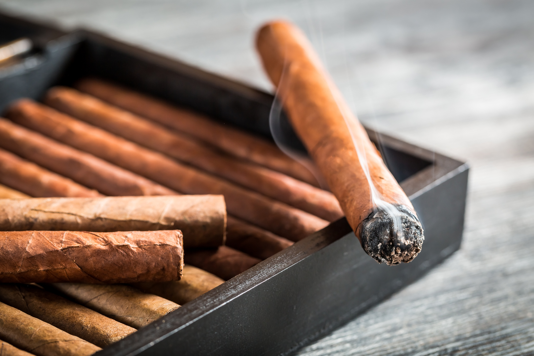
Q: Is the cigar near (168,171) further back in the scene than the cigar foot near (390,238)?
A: Yes.
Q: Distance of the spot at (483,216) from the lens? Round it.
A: Roughly 35 cm from the viewpoint.
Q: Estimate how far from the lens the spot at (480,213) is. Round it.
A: Roughly 35 cm.
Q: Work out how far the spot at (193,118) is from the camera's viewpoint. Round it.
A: Its depth is about 36 cm.
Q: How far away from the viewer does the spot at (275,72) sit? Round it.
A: Its depth is about 35 cm.
